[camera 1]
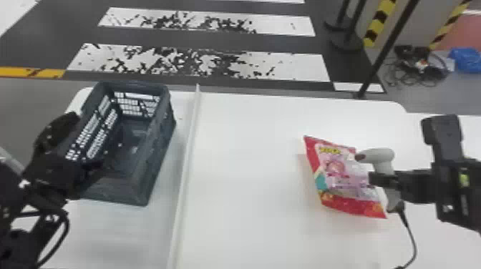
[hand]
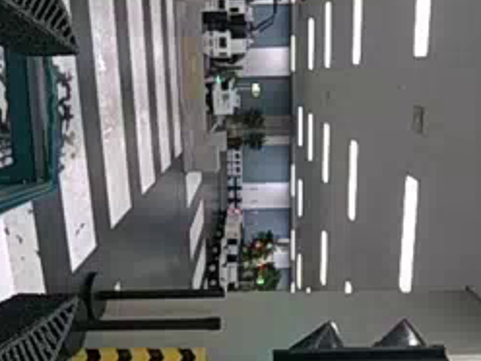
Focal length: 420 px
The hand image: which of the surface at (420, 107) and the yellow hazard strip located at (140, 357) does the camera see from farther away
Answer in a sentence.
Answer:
Out of the surface at (420, 107) and the yellow hazard strip located at (140, 357), the one further from the camera is the surface at (420, 107).
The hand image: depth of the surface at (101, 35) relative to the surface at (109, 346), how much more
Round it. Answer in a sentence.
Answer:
The difference in camera distance, the surface at (101, 35) minus the surface at (109, 346), is 0.5 m.
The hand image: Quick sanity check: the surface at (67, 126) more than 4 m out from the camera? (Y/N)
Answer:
N
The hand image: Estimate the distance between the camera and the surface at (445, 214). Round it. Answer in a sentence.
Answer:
The distance between the lens and the surface at (445, 214) is 3.5 m.
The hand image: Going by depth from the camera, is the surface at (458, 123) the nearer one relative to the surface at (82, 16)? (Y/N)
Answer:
N
